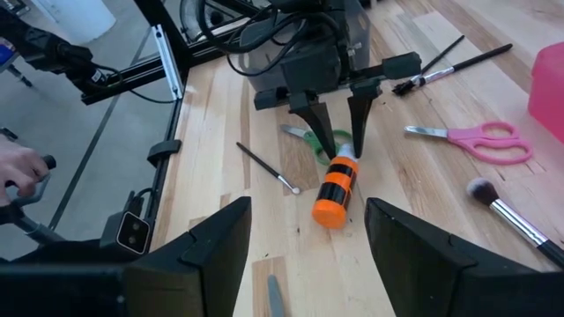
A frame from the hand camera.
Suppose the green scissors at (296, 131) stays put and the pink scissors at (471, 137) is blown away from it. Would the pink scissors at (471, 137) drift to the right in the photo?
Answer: yes
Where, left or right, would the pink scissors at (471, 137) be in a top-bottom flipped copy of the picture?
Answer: right
